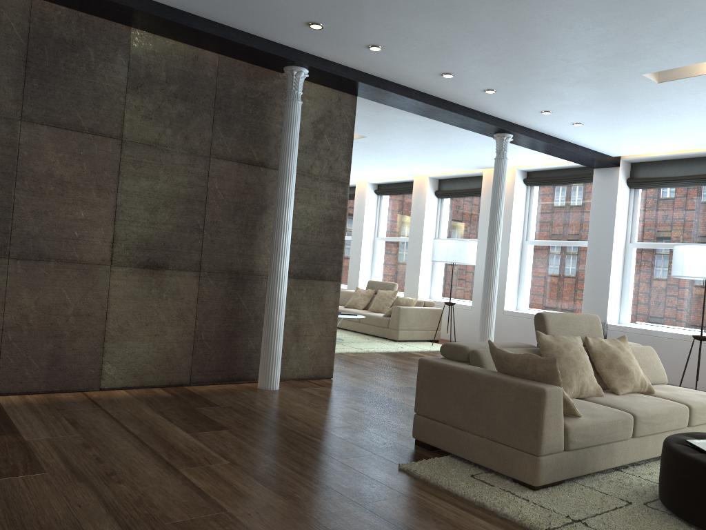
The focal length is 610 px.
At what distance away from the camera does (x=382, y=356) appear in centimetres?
820

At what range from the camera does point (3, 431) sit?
3640 mm

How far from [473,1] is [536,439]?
283 centimetres

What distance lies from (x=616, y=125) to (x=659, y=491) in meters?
4.67

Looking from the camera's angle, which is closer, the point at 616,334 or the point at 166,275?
the point at 166,275

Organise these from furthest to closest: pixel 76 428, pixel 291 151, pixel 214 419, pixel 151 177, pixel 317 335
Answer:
pixel 317 335
pixel 291 151
pixel 151 177
pixel 214 419
pixel 76 428

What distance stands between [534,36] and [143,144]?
3.18 metres

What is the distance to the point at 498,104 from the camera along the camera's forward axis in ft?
21.2

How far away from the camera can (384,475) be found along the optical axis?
345 centimetres

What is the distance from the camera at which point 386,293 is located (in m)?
10.9

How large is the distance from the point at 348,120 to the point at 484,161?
13.1 ft

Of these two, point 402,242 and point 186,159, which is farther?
point 402,242

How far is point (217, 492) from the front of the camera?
299 cm

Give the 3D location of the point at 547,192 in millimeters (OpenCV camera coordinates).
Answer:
(3172, -1184, 9956)

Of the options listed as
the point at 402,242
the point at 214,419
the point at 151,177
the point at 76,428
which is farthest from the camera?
the point at 402,242

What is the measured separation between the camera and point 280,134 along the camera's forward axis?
5.75m

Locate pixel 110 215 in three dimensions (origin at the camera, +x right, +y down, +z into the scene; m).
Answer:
(-1.92, -0.39, 4.85)

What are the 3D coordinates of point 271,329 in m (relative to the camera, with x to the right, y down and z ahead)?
(-0.72, 0.58, 5.46)

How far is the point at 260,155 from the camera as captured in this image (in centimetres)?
563

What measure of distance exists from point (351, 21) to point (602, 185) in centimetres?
557

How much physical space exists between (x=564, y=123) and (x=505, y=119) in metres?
0.68

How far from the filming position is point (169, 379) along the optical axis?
5203 millimetres

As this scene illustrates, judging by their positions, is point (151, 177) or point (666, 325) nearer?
point (151, 177)
